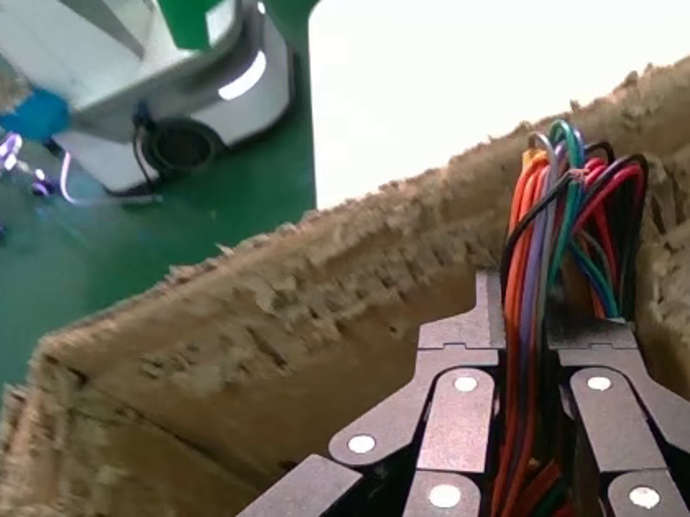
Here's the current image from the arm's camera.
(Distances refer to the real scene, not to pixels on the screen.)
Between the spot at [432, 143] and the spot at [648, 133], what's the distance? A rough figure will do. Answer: 474 millimetres
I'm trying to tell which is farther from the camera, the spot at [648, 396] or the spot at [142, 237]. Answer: the spot at [142, 237]
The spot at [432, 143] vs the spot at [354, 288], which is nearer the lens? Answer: the spot at [354, 288]
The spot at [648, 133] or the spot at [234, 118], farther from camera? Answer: the spot at [234, 118]
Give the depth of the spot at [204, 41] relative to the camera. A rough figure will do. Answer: 1282 millimetres
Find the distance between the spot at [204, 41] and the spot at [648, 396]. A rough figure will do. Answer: 1269 millimetres
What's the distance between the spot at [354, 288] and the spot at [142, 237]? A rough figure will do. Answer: 1841 millimetres
